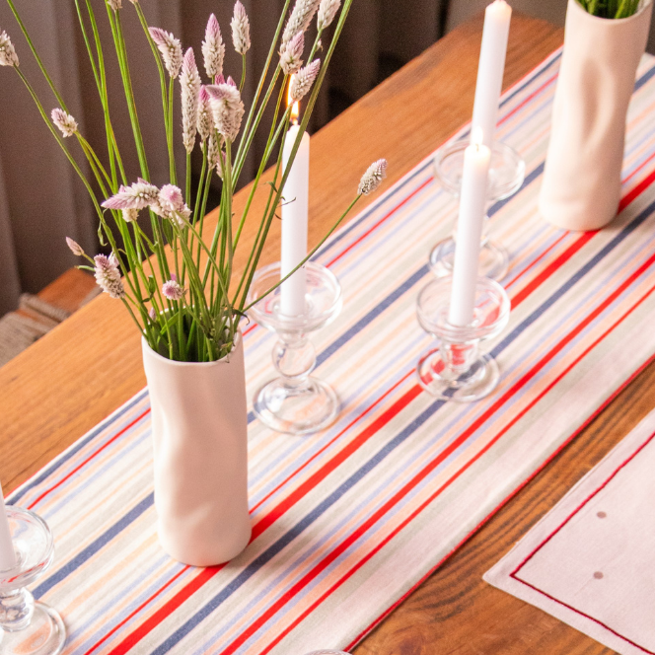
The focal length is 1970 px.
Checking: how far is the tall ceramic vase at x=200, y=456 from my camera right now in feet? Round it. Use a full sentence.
Along the camera's viewing axis, the tall ceramic vase at x=200, y=456 is 5 feet out.
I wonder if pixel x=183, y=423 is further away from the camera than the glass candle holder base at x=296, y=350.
No.
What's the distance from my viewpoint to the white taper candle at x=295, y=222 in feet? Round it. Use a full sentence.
The camera is separated from the white taper candle at x=295, y=222 by 6 feet.
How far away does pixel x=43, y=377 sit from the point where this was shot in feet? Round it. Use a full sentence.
The camera's distance to pixel x=43, y=377 comes out to 6 feet.
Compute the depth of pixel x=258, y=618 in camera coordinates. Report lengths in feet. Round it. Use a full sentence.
From where the picture was taken, pixel x=258, y=618 is about 5 feet away.
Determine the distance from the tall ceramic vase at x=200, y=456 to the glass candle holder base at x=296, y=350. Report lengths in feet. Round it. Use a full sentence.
The direct distance between the tall ceramic vase at x=200, y=456 and the glass candle holder base at x=296, y=350 works out to 1 foot.
